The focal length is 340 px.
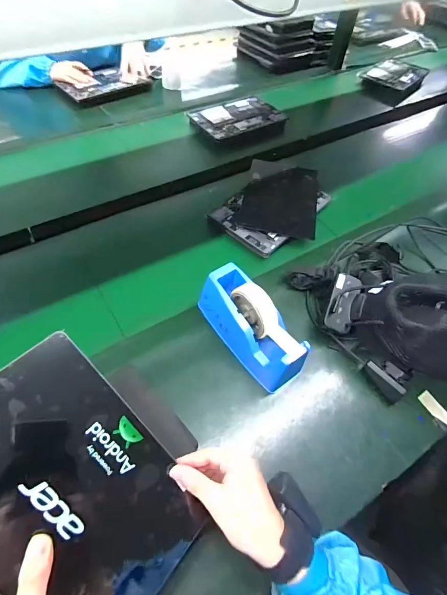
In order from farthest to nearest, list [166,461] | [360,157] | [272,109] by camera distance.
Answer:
[360,157] > [272,109] > [166,461]

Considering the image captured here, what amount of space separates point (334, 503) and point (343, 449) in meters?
0.076

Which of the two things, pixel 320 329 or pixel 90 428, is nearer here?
pixel 90 428

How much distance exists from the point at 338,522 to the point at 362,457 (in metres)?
0.098

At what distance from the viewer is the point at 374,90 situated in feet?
4.160

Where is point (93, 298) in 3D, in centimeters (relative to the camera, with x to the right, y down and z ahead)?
(-23.8, 0.2, 61.2)

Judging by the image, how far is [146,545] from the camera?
32.3 cm

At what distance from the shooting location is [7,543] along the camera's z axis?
0.273m

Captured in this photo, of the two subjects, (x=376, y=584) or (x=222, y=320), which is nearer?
(x=376, y=584)

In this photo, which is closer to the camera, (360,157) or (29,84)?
(29,84)

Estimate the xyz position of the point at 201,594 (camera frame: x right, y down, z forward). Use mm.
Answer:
(-27, 356, 397)

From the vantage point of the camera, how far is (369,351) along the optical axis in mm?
561

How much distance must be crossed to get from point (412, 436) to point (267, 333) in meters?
0.278

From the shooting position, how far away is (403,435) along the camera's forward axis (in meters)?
0.521

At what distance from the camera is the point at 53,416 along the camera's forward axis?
31.7 centimetres

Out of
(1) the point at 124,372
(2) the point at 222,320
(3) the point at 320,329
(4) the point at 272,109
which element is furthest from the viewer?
(4) the point at 272,109

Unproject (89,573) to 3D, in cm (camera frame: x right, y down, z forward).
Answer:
(-11.7, 24.1, 28.8)

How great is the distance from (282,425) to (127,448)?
25.2 cm

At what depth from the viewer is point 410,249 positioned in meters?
0.763

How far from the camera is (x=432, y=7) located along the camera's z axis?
5.314ft

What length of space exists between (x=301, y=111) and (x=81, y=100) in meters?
0.831

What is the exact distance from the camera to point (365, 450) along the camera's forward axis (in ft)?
1.620

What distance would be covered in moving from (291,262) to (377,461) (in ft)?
1.210
